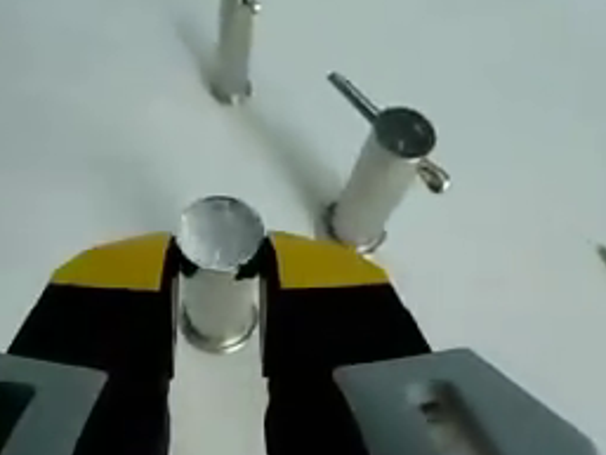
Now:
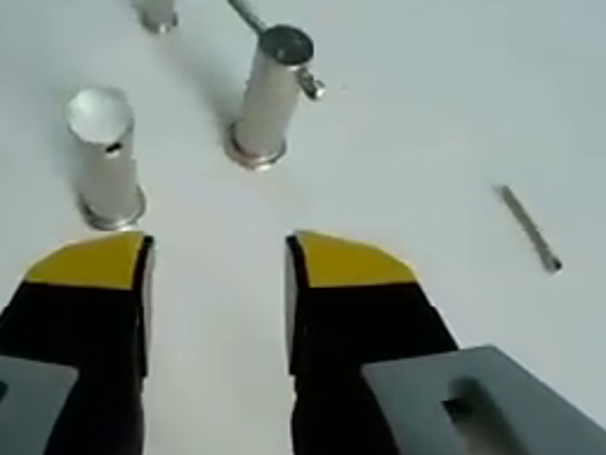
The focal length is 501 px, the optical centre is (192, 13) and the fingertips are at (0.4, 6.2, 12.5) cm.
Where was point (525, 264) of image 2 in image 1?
out of view
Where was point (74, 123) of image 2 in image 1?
[184, 242]
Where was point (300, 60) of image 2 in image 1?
[423, 150]
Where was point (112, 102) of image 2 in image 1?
[233, 217]
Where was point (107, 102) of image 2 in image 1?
[227, 217]
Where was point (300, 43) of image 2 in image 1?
[420, 129]
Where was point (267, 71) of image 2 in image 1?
[385, 164]
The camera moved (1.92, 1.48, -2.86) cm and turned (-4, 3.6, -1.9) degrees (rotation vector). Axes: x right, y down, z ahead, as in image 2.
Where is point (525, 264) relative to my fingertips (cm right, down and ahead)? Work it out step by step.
Same point in image 1: out of view, so can't triangulate
Estimated depth ≈ 16.4 cm
Right of the camera ≈ 14.7 cm
Down from the camera ≈ 11.0 cm
From the fingertips = (right, down, depth) − fingertips = (14.7, 11.0, 16.4) − (0.4, 6.2, 12.5) = (14.3, 4.8, 3.9) cm
Would closing now pinch that exact spot? no
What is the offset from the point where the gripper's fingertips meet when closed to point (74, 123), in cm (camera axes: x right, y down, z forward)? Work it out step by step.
Same point in image 1: (184, 242)
Lens distortion: too large to triangulate
Estimated depth ≈ 13.6 cm
Right of the camera = (x − centre x) × depth ÷ focal length = (74 − 192) × 13.6 ÷ 501 = -3.2 cm
Down from the camera = (y − centre y) × depth ÷ focal length = (123 − 13) × 13.6 ÷ 501 = 3.0 cm
From the fingertips = (right, down, depth) − fingertips = (-3.2, 3.0, 13.6) − (0.4, 6.2, 12.5) = (-3.6, -3.2, 1.1) cm
Would closing now pinch that exact spot? no
